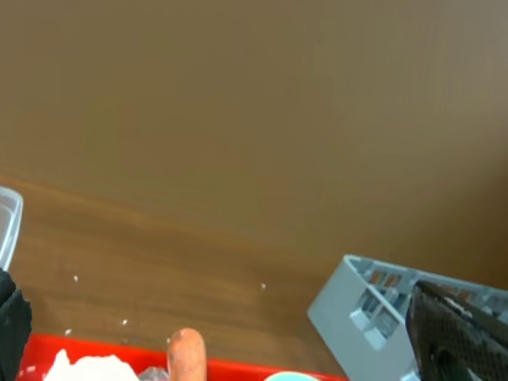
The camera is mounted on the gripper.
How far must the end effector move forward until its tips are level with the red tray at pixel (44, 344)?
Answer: 0.160m.
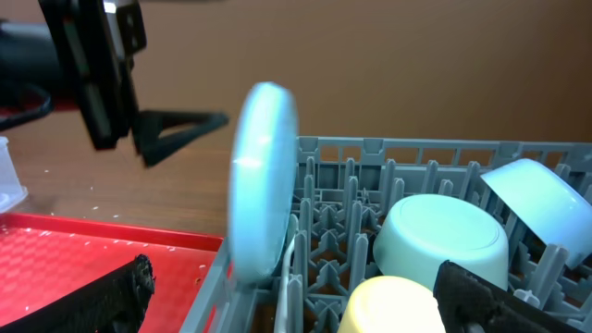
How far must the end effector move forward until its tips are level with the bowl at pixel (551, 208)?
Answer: 0.157m.
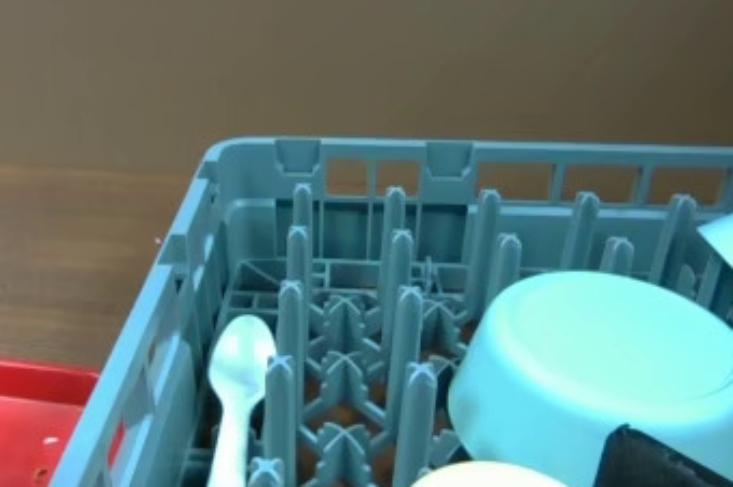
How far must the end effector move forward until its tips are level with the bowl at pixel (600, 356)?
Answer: 0.141m.
